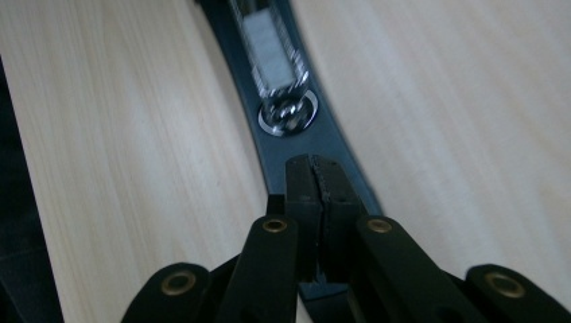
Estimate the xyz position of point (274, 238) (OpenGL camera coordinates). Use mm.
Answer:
(-2, -18, -66)

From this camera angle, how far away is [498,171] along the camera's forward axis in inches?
5.59

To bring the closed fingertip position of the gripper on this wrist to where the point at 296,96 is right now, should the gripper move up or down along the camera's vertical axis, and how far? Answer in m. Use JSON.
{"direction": "up", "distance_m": 0.037}

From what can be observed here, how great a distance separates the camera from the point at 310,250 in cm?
8.0

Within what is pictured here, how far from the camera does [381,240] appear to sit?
2.56 inches

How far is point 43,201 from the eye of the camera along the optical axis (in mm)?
156

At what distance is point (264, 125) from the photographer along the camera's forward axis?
139 millimetres

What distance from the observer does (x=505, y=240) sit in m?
0.137

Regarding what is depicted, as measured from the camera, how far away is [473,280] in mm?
56

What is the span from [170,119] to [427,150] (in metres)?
0.135

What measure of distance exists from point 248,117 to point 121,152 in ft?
0.239

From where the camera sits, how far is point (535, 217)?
5.41 inches

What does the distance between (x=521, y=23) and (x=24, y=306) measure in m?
0.295

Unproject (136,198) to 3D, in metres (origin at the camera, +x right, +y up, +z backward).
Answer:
(-0.078, -0.020, -0.153)

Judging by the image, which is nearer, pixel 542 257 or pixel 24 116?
pixel 542 257

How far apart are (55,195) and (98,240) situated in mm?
35

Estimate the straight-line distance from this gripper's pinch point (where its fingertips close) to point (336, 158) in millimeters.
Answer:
26

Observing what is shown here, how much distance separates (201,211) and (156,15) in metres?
0.118

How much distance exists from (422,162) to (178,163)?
0.125m

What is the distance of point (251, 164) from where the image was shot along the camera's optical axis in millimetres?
151

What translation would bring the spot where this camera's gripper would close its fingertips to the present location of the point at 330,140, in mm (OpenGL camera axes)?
(12, 16, -24)

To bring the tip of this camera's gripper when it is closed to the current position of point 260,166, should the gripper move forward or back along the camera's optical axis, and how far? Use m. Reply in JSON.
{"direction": "forward", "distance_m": 0.038}

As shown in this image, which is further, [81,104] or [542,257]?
[81,104]

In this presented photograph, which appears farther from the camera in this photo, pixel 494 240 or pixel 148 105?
pixel 148 105

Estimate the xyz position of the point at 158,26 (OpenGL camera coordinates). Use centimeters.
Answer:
(-7.4, 7.8, -16.9)
